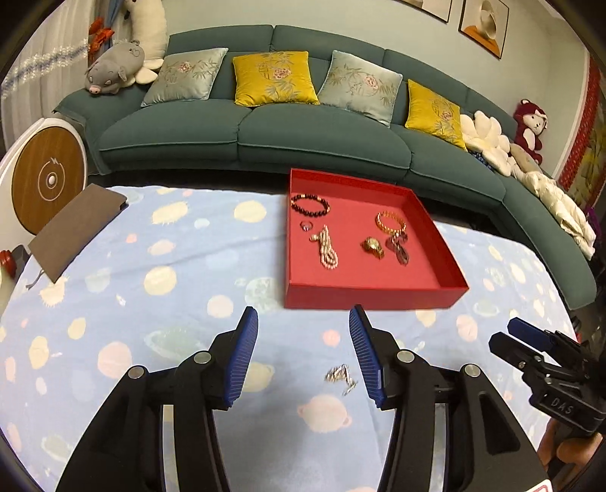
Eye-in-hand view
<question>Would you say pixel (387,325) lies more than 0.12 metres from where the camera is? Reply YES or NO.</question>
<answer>YES.</answer>
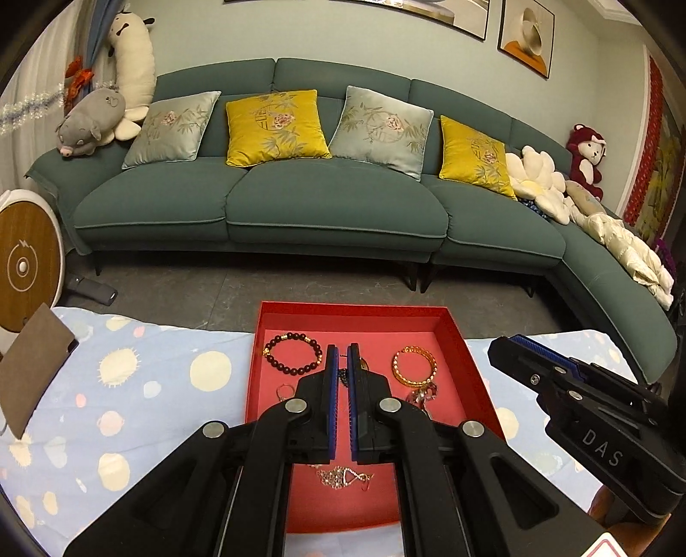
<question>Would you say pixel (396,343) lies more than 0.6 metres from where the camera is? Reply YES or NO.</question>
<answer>NO.</answer>
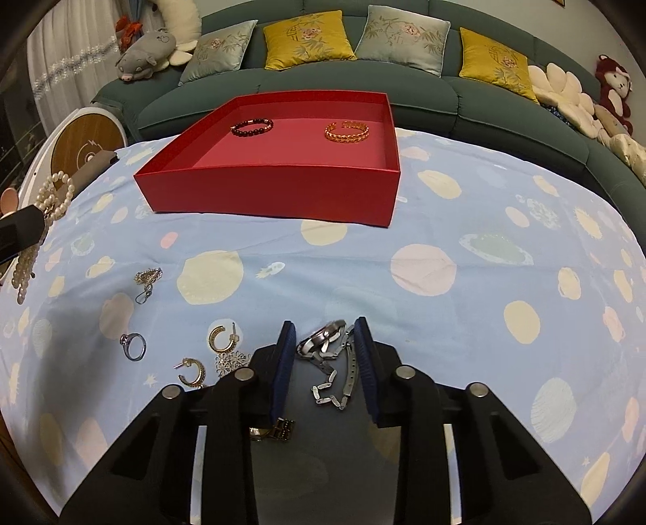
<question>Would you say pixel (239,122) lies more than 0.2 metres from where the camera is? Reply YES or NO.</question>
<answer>YES.</answer>
